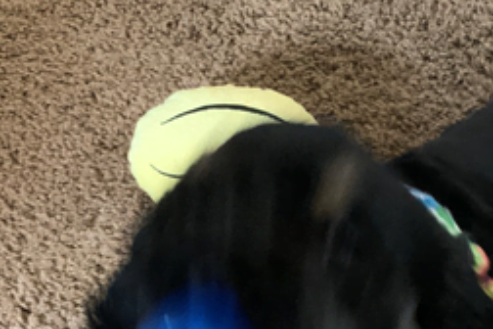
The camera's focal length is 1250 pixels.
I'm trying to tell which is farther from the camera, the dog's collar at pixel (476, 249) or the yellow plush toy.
yellow plush toy
